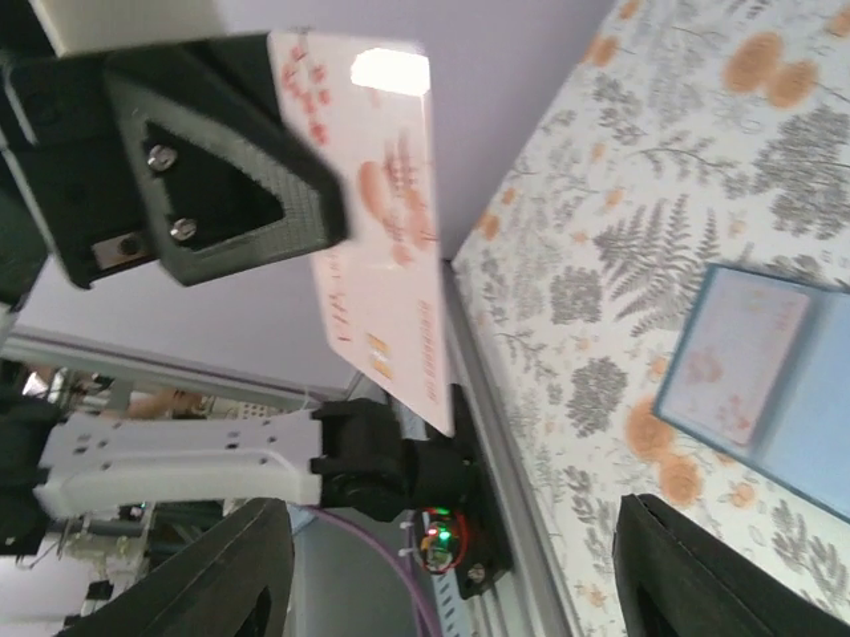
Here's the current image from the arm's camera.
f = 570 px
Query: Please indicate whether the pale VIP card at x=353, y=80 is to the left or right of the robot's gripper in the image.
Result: left
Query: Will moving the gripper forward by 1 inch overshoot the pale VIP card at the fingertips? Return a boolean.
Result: false
